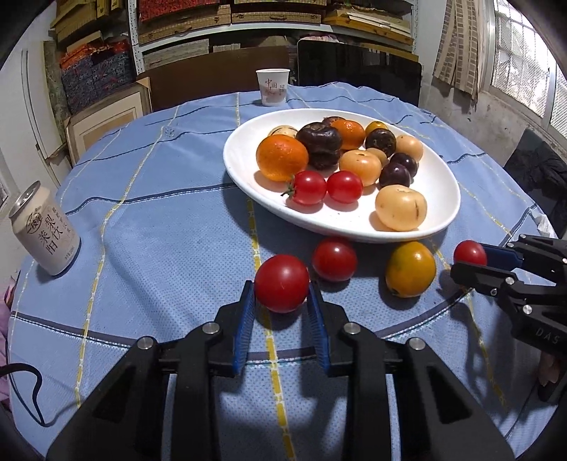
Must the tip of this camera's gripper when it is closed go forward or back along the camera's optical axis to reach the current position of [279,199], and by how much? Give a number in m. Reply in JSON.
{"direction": "forward", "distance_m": 0.056}

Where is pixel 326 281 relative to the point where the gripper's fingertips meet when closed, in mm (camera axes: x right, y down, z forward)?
(32, -2, 16)

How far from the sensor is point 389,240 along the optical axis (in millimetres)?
125

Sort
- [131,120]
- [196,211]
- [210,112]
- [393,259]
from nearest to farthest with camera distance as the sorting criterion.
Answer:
[393,259]
[196,211]
[210,112]
[131,120]

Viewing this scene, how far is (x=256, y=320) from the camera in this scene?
129mm

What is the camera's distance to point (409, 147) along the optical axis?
0.710 feet

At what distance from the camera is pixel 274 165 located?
0.180m

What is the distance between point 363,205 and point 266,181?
94 millimetres

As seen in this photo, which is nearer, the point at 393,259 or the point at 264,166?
the point at 393,259

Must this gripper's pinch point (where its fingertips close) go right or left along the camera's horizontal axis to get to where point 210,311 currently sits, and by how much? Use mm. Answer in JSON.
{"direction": "left", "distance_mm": 45}

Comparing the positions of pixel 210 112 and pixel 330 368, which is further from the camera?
pixel 210 112

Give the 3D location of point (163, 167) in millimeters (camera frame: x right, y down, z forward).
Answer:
(-158, -90, 255)

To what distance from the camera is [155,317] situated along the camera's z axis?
124 mm

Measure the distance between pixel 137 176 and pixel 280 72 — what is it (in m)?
0.341

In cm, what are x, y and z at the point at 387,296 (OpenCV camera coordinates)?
(7.6, 4.4, 13.6)

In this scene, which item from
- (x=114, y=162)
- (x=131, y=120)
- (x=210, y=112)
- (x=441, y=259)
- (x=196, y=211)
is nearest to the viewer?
(x=441, y=259)

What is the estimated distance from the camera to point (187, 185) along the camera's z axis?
223 mm

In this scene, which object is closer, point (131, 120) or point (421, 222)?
point (421, 222)

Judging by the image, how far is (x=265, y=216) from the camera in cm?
18.9

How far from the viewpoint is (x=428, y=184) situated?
207mm

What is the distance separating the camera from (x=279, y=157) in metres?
0.177

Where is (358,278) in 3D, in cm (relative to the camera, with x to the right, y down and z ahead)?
(5.6, 3.2, 14.8)

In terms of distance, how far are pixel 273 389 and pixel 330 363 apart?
0.192 feet

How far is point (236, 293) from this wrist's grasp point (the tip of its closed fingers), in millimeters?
31

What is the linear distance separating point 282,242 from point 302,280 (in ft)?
0.208

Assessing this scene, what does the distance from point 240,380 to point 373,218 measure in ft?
0.519

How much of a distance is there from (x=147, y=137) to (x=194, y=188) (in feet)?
0.835
